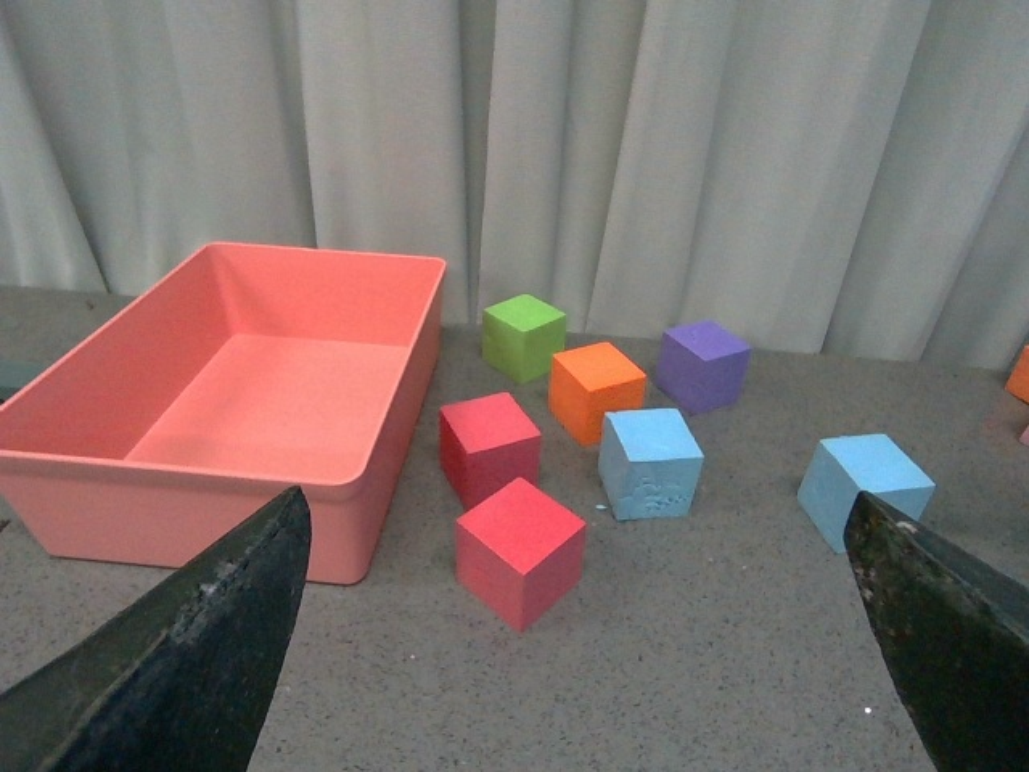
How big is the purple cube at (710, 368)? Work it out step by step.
True span ≈ 8.1 cm
Endpoints: (660, 358), (745, 375)
Span in pixels = sqrt((745 - 660)^2 + (375 - 358)^2) = 87 px
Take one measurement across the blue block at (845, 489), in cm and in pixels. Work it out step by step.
True span ≈ 8.3 cm
Endpoints: (804, 508), (911, 461)
Span in pixels = sqrt((911 - 804)^2 + (508 - 461)^2) = 117 px
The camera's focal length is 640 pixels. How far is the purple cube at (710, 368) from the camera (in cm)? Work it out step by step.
Distance = focal length * true span / span in pixels = 640 * 8.1 / 87 = 59.6 cm
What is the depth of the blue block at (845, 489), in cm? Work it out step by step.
Distance = focal length * true span / span in pixels = 640 * 8.3 / 117 = 45.4 cm
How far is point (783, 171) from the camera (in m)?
0.60
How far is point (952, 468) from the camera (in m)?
0.57
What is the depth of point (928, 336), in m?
0.70
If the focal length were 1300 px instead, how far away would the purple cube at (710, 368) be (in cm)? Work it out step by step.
Distance = focal length * true span / span in pixels = 1300 * 8.1 / 87 = 121.0 cm
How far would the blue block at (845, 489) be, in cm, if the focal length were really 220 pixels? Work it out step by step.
Distance = focal length * true span / span in pixels = 220 * 8.3 / 117 = 15.6 cm
